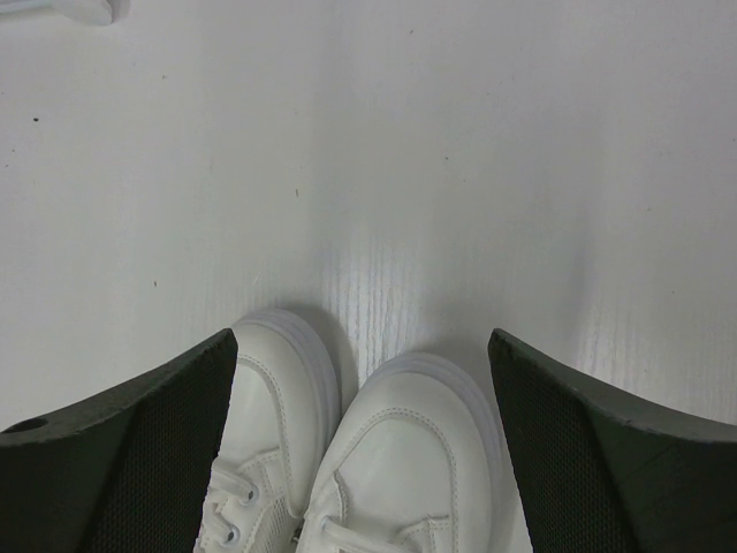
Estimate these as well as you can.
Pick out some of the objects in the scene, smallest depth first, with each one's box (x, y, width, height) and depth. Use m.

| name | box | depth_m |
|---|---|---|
| white shoe | [297, 354, 204, 199] | 0.192 |
| white shoe | [195, 310, 145, 243] | 0.216 |

